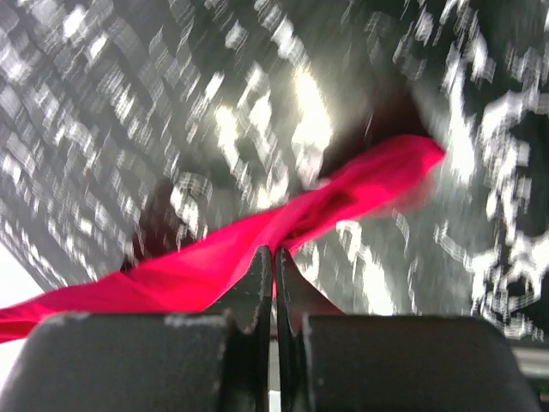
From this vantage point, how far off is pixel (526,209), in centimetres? From the lens, pixel (526,209) is about 23.7 cm away.
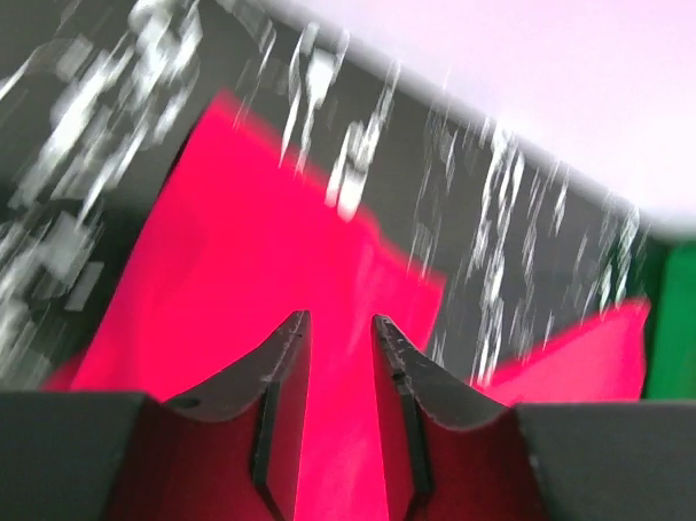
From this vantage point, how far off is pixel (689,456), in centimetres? From the lens, pixel (689,456) is about 3.1 cm away.
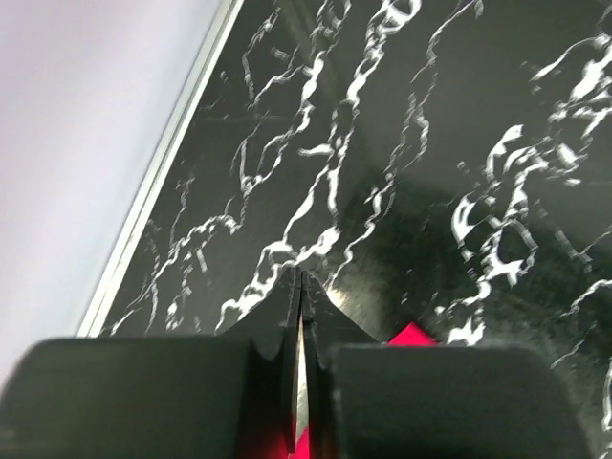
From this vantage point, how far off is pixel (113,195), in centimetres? From the lens, pixel (113,195) is about 31.1 cm away.
